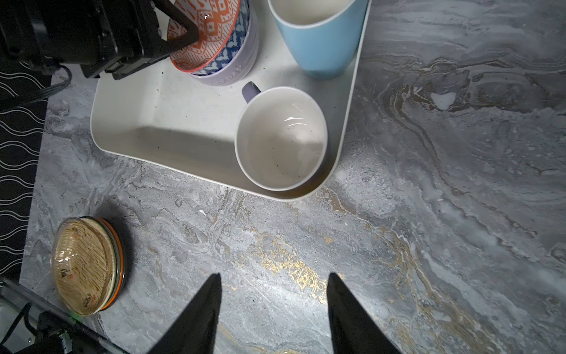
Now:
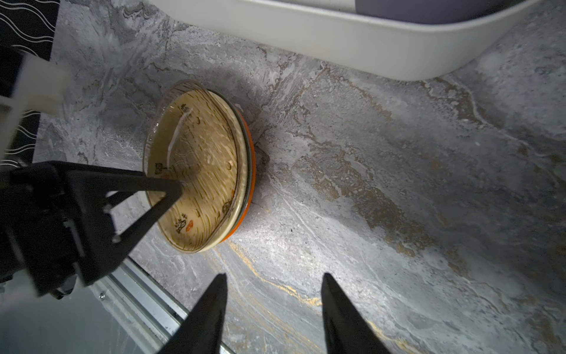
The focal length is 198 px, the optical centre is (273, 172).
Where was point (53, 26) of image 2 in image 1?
[37, 152]
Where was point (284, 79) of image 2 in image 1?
[230, 191]
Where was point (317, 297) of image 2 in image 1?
[279, 349]
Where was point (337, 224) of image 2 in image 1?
[282, 290]
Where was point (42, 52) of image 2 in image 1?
[25, 175]
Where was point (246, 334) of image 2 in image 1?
out of view
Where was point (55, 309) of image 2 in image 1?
out of view
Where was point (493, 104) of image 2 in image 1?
[348, 200]
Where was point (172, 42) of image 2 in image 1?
[145, 166]
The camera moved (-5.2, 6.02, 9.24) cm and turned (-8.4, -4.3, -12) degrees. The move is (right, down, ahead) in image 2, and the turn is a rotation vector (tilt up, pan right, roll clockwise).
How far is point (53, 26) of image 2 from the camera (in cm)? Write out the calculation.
In image 1: (37, 152)
Lens distortion: small, but non-square pixels can throw off triangulation
Estimated depth ≈ 46.4 cm
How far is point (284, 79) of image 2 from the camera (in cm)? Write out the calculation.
In image 1: (230, 191)
Lens distortion: small, but non-square pixels can throw off triangulation
Estimated depth ≈ 20.2 cm
